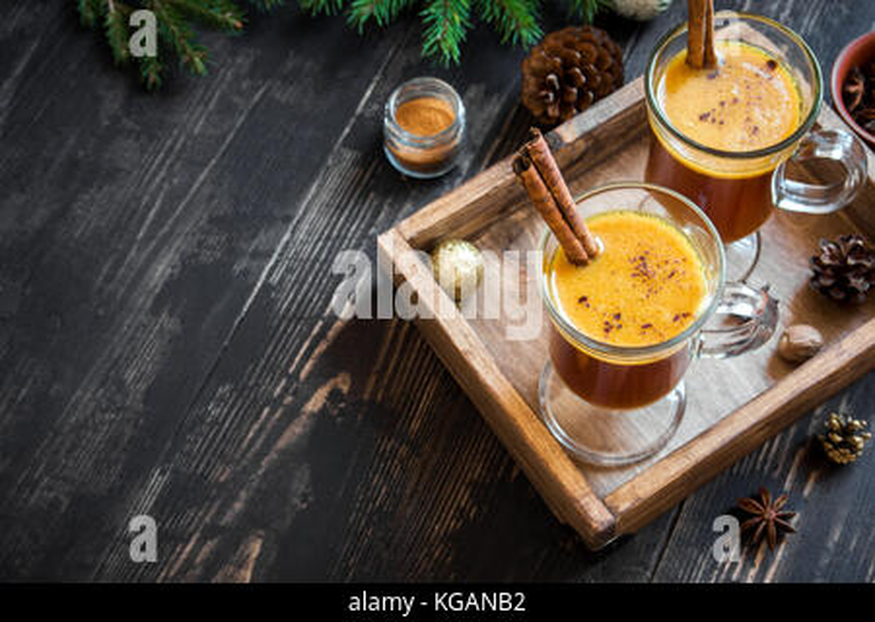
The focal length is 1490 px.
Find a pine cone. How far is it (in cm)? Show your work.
Position in the image: (570, 72)
Edges: (525, 105), (613, 41)
Size in pixels = √((613 - 525)² + (105 - 41)²) = 109 px
Actual size ≈ 5.7 cm
Distance from the camera = focal length × actual size / size in pixels = 1490 × 5.7 / 109 = 77.9 cm
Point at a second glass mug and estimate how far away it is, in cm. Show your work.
Position in the image: (644, 376)
Edges: (582, 459), (704, 216)
Size in pixels = √((704 - 582)² + (459 - 216)²) = 272 px
Actual size ≈ 12.3 cm
Distance from the camera = focal length × actual size / size in pixels = 1490 × 12.3 / 272 = 67.4 cm
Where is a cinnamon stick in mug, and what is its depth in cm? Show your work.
Position in the image: (559, 189)
Edges: (529, 131), (594, 255)
Size in pixels = √((594 - 529)² + (255 - 131)²) = 140 px
Actual size ≈ 6.0 cm
Distance from the camera = focal length × actual size / size in pixels = 1490 × 6.0 / 140 = 63.9 cm
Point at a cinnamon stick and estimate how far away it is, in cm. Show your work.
Position in the image: (553, 199)
Edges: (529, 131), (586, 261)
Size in pixels = √((586 - 529)² + (261 - 131)²) = 142 px
Actual size ≈ 6.1 cm
Distance from the camera = focal length × actual size / size in pixels = 1490 × 6.1 / 142 = 64.0 cm
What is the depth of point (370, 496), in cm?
74.8
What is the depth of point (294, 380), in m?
0.770
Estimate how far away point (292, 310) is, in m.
0.785
